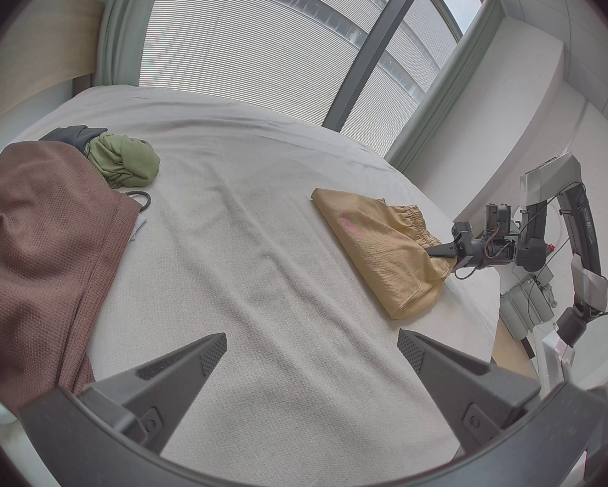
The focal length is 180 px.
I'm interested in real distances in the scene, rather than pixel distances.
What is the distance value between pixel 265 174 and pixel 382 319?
1.036ft

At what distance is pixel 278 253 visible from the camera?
22.6 cm

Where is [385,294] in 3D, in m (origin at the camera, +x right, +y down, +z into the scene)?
(0.107, 0.067, 0.225)

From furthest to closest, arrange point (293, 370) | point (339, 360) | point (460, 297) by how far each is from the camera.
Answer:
point (460, 297) > point (339, 360) > point (293, 370)

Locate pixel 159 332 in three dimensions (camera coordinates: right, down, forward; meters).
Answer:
(-0.116, 0.071, 0.115)

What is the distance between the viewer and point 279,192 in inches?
12.53

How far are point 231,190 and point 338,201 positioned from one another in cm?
18.1

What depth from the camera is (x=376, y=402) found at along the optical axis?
0.449ft

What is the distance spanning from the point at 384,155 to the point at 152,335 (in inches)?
82.09

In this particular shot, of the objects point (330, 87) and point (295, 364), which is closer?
point (295, 364)

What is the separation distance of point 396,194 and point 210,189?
2.135 feet

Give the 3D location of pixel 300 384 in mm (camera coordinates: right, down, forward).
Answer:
(-3, 118, 132)

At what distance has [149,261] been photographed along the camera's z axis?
148mm

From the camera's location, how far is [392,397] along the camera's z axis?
144mm

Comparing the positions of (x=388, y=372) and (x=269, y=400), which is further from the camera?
(x=388, y=372)

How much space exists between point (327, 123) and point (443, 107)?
1246 mm

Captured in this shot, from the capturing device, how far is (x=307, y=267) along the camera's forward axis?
0.23m

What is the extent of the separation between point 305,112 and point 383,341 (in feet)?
4.93

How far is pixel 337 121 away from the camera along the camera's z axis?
4.121 feet

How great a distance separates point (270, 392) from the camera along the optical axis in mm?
119

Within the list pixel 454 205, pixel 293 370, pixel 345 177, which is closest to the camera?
pixel 293 370

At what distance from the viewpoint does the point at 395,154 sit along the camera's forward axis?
5.248 feet

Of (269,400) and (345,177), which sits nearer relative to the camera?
(269,400)
